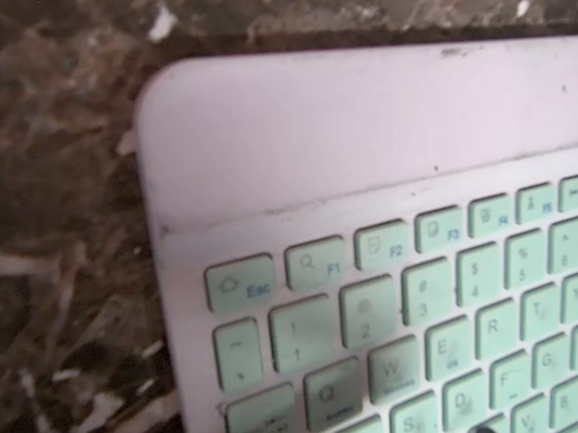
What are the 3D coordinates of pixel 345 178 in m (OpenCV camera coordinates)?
(0.012, -0.008, 0.095)

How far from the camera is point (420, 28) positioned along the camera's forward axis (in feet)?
0.34

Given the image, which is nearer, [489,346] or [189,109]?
[189,109]

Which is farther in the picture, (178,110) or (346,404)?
(346,404)

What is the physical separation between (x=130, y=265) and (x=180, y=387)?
0.99 inches

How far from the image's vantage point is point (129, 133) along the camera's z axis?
8.5 cm

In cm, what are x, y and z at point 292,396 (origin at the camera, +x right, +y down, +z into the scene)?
(0.1, 3.7, 9.9)

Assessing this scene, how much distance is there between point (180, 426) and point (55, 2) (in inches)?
3.22

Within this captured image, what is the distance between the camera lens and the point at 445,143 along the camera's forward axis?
10.1 cm

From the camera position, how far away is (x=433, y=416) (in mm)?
113

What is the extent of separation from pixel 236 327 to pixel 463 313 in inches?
2.28

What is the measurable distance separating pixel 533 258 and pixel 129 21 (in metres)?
0.11

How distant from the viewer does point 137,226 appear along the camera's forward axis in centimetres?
8.9

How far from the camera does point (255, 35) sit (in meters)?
0.09

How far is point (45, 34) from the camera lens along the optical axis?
78 millimetres

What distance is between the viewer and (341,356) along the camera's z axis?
0.10 meters

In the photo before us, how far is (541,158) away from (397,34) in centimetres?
4.9

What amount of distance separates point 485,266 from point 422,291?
0.76 inches

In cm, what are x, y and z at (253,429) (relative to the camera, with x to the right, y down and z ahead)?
(-0.7, 4.3, 9.8)

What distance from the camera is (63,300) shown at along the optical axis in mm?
88

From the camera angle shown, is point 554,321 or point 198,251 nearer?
point 198,251
